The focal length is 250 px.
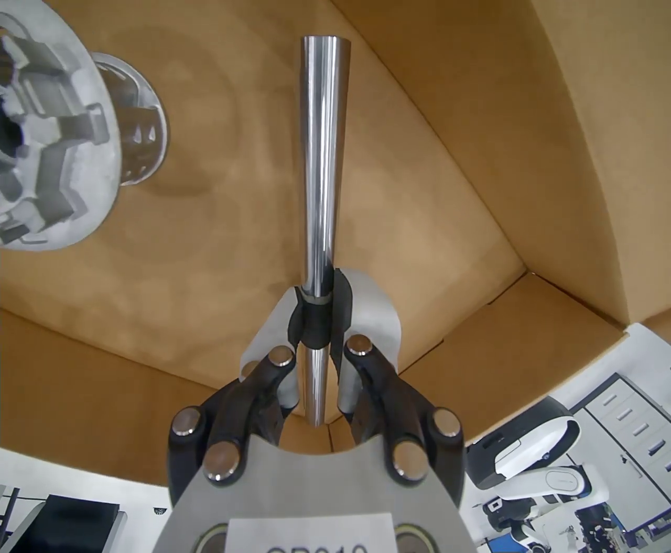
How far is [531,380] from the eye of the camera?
0.139 m

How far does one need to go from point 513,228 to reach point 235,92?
150mm

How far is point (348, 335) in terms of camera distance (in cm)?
9.3

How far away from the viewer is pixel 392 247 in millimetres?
140

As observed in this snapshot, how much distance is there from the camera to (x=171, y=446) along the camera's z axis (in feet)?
0.209

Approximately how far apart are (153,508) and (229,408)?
37.5 cm

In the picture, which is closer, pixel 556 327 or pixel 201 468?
pixel 201 468

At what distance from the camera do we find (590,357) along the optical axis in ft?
0.406

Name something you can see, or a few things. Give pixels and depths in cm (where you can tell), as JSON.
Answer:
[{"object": "cast hub", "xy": [48, 142]}, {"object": "steel rod", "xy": [320, 156], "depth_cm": 8.3}]

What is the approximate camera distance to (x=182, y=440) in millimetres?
64

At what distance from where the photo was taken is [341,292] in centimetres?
10.8

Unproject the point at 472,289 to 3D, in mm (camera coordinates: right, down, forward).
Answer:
(99, 11, 169)

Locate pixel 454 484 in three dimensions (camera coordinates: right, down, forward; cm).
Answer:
(3.0, 4.9, 5.6)

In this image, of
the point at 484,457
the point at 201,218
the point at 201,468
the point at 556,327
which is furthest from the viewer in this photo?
the point at 484,457

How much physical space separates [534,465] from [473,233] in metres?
1.854

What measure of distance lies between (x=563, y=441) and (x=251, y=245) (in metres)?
1.966

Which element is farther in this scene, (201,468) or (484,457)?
(484,457)

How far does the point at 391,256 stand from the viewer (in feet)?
0.470
